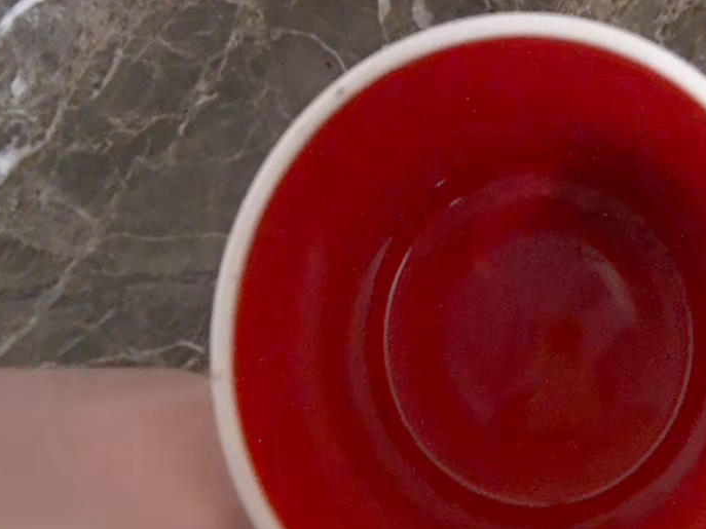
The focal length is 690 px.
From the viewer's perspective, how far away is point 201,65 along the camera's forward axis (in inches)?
7.94

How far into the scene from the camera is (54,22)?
216 millimetres

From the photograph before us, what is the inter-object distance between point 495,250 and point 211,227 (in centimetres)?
7.8

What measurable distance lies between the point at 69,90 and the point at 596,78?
0.158 m

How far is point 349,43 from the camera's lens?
19.0 cm

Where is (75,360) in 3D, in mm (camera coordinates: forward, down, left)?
(204, 23, 68)

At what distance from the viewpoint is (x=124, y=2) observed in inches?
8.27

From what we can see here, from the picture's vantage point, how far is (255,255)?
104 mm

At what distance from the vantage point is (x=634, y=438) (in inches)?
5.85

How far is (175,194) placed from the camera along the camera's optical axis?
0.657 ft

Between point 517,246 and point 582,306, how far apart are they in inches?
0.79

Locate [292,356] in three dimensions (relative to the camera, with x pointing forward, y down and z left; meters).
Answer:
(0.116, 0.014, 0.008)

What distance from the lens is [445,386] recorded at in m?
0.160

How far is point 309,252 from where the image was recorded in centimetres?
11.7

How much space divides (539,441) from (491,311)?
3.0cm

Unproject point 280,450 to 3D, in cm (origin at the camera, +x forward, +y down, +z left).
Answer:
(10.6, 2.5, 0.9)

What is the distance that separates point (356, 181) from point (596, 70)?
0.044 meters
